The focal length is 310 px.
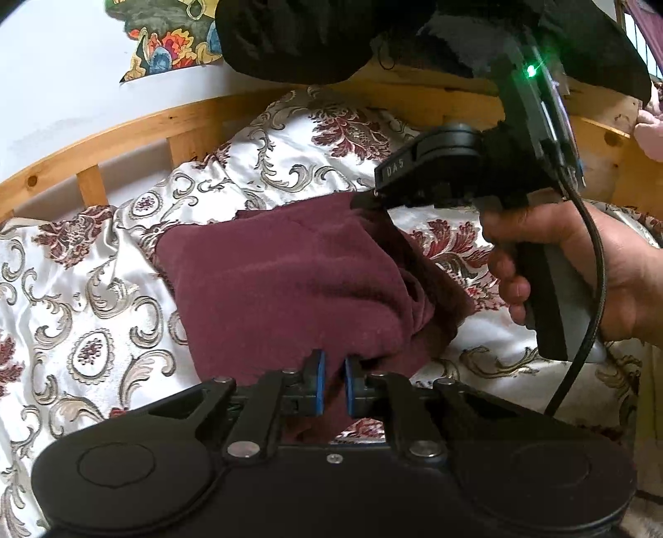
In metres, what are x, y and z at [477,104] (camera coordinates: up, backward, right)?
(0.315, -0.432, 0.250)

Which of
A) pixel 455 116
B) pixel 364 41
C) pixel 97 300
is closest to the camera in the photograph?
pixel 97 300

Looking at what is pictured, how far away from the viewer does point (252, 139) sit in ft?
1.66

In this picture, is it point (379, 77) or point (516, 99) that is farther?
point (379, 77)

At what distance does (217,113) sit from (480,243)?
1.784 ft

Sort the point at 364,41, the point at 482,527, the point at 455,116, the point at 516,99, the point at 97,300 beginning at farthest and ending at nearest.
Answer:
1. the point at 455,116
2. the point at 364,41
3. the point at 97,300
4. the point at 516,99
5. the point at 482,527

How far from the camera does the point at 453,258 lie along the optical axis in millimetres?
340

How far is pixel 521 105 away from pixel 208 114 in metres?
0.59

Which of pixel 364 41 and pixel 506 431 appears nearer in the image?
pixel 506 431

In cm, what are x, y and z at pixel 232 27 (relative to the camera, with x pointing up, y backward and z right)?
(36.9, -31.0, -14.8)

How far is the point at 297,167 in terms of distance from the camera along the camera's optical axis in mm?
461

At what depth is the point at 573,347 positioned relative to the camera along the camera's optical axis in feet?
0.44

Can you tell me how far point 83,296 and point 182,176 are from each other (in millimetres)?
281

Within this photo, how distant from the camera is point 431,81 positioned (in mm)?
462

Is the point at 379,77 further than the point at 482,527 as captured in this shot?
Yes

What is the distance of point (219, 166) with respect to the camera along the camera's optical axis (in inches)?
18.85

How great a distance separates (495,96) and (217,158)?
0.50 meters

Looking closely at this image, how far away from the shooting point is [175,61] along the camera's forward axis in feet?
1.50

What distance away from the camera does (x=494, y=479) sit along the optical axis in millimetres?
45

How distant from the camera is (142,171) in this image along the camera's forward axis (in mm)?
486

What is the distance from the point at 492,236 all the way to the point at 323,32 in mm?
382

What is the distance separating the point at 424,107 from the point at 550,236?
0.49 meters

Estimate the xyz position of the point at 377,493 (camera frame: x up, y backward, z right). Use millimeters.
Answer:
(-38, -47, 8)
